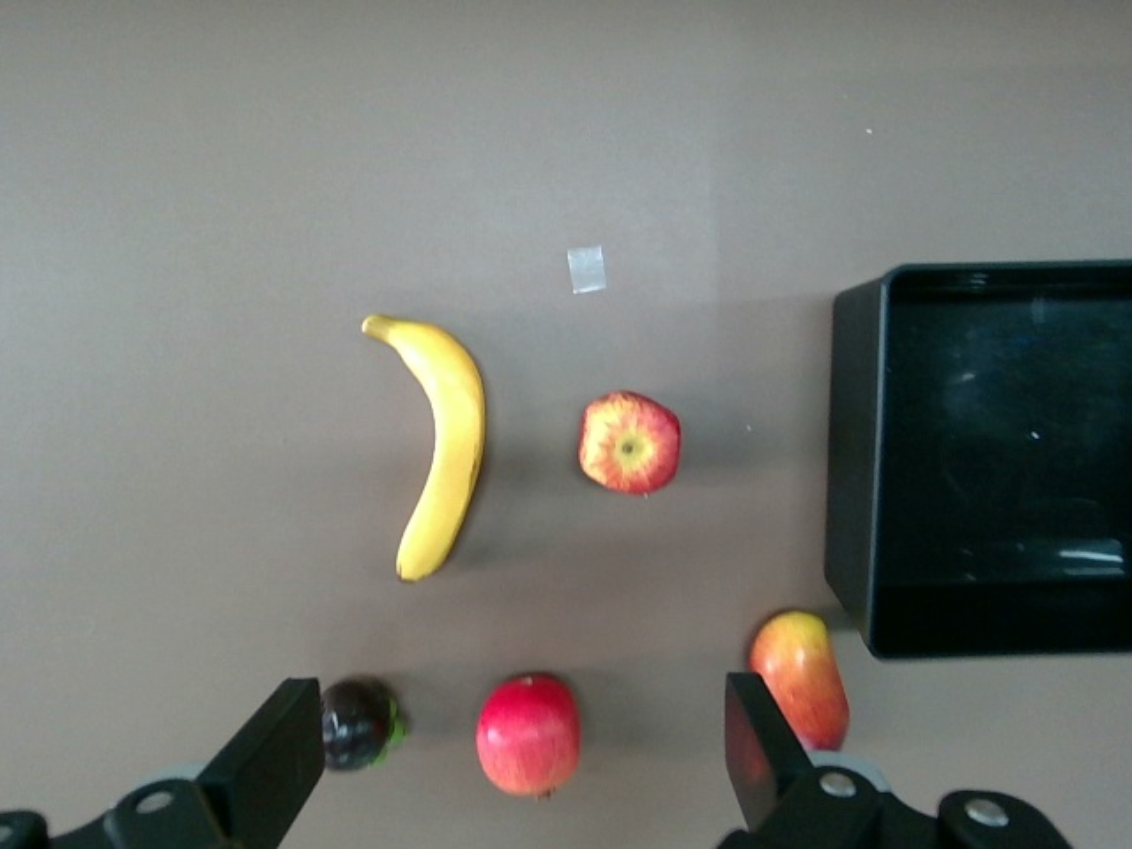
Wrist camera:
(1) Tell me the coordinates of the red apple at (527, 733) in the camera's frame of reference, where the axes are x right, y up, z forward, in centimeters.
Solution: (-3.0, -20.6, 46.8)
(2) Please provide the camera-relative position of the banana as an (x, y, z) triple in centimeters, using the convention x right, y up, z forward.
Solution: (-9.0, 4.7, 46.2)
